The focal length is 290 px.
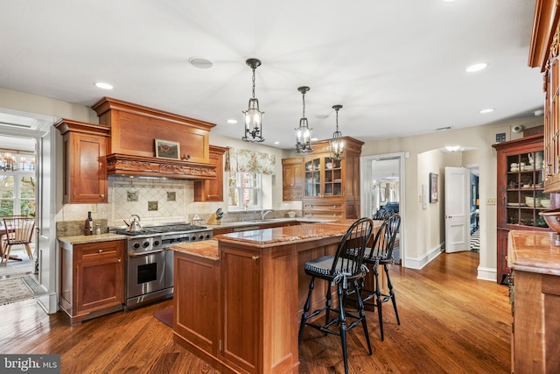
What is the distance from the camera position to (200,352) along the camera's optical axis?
2.38 meters

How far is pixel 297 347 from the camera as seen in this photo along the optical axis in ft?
7.18

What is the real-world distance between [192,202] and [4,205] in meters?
5.43

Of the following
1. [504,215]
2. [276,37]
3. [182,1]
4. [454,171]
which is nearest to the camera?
[182,1]

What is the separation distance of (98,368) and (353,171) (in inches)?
193

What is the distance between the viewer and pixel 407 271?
16.8 ft

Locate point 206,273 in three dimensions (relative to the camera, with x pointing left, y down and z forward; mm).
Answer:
(582, 681, 2312)

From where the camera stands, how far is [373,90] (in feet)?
10.5

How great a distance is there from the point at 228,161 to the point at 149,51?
322 centimetres

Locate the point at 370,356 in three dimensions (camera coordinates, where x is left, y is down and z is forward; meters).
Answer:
(-0.76, 1.41, 2.45)

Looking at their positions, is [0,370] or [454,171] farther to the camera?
[454,171]

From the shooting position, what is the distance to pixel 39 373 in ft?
7.50

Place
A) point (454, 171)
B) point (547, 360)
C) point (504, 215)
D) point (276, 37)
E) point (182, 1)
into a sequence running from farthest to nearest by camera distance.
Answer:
point (454, 171) > point (504, 215) > point (276, 37) > point (182, 1) > point (547, 360)

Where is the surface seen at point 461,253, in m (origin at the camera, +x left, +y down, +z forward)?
(-4.14, 1.52, 6.70)

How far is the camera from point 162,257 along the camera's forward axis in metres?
3.74

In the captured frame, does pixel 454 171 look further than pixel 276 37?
Yes

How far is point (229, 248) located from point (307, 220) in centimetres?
387

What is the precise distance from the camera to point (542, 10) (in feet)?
5.35

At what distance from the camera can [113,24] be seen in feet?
6.48

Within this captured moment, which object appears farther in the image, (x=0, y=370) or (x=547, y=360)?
(x=0, y=370)

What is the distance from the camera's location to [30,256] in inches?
231

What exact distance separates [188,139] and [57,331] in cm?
268

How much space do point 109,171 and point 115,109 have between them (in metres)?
0.75
